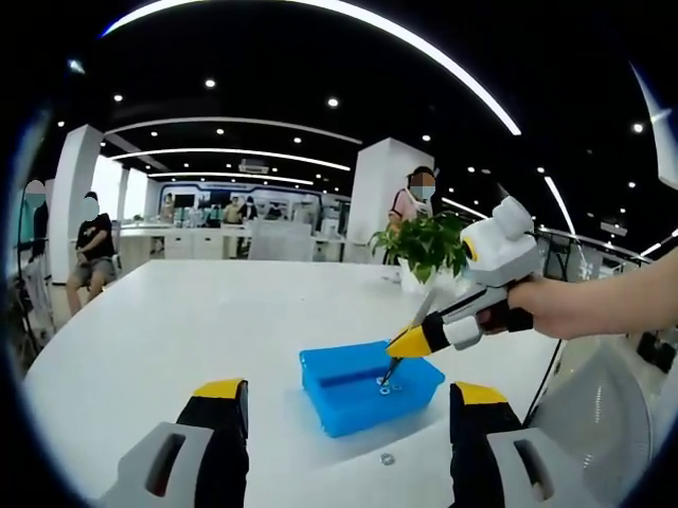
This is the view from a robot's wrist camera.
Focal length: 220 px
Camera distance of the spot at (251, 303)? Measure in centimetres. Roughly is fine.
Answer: Roughly 54 centimetres.
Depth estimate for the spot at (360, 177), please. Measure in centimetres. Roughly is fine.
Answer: Around 347 centimetres.
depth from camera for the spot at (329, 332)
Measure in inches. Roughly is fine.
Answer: 18 inches from the camera.
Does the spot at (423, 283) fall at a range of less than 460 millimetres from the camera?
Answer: No
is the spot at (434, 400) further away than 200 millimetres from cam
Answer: Yes
